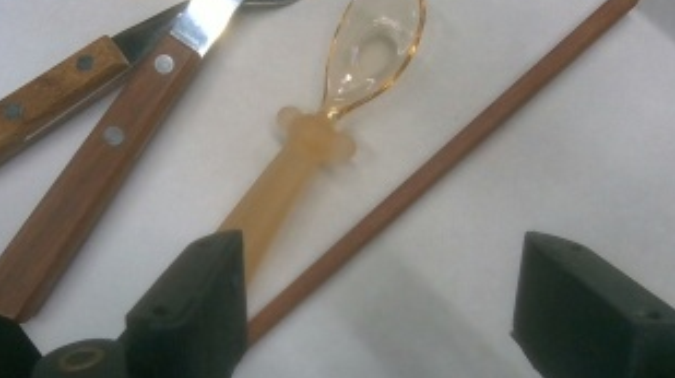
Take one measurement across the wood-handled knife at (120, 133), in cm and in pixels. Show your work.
Real span ≈ 1.4 cm
Edges: (101, 121), (141, 148)
Span in the image = sqrt((141 - 101)^2 + (148 - 121)^2) = 48 px
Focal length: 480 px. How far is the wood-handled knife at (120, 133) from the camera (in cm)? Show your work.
Depth = focal length * real span / span in the image = 480 * 1.4 / 48 = 14.0 cm
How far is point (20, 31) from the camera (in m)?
0.165
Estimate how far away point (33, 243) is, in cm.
13.7
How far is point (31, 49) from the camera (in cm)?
16.4
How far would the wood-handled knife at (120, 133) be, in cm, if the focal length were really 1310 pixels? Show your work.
Depth = focal length * real span / span in the image = 1310 * 1.4 / 48 = 38.2 cm
